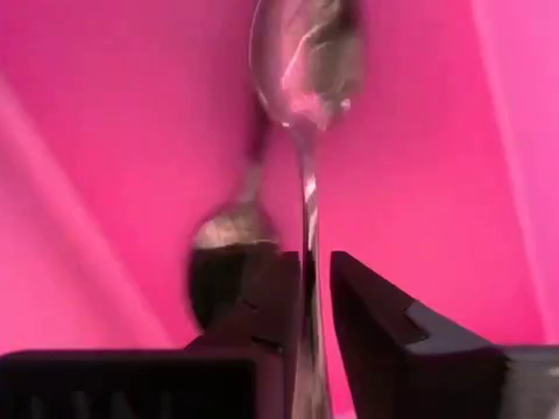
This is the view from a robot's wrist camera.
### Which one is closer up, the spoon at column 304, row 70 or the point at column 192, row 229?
spoon at column 304, row 70

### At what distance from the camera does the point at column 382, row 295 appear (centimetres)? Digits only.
7.7

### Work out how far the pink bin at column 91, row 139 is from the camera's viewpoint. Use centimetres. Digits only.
14.5

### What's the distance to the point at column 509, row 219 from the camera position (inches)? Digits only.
5.8

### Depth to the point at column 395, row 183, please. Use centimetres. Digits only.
14.4

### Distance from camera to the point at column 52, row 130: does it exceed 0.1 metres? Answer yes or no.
yes

